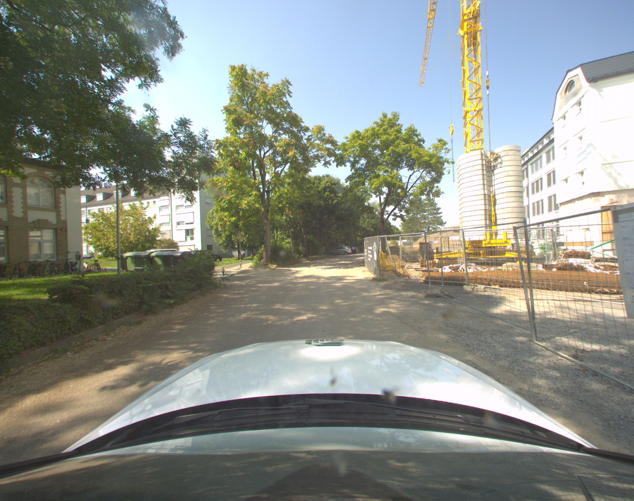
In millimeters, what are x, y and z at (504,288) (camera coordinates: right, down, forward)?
(5593, 1183, 7231)

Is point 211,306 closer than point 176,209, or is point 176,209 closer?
point 211,306

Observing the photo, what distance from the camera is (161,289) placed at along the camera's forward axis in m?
5.77

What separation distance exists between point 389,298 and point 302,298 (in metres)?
2.60

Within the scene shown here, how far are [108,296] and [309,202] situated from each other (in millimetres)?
18428

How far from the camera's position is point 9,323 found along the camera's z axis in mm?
3098

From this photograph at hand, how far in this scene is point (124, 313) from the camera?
194 inches

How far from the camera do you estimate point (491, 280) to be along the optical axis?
8374 millimetres

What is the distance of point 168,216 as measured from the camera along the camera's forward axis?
1823 inches

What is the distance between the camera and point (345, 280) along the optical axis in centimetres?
1085

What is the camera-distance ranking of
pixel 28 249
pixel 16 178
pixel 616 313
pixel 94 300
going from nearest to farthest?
pixel 94 300 → pixel 616 313 → pixel 16 178 → pixel 28 249

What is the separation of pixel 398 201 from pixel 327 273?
33.7ft

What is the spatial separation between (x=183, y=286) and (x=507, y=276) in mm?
10604

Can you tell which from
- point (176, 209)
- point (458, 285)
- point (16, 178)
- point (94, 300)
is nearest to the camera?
point (94, 300)

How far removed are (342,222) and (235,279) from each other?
69.3 ft

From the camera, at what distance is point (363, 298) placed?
7.03m

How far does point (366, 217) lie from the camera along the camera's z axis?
72.6 metres

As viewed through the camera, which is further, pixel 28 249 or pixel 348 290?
pixel 28 249

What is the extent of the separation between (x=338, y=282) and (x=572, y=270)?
8875 millimetres

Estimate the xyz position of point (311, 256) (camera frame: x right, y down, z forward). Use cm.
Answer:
(-137, 97, 3167)

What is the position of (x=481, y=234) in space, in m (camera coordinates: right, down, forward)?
(8.96, -0.81, 13.28)

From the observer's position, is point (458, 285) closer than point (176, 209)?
Yes

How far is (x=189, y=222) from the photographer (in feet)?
147
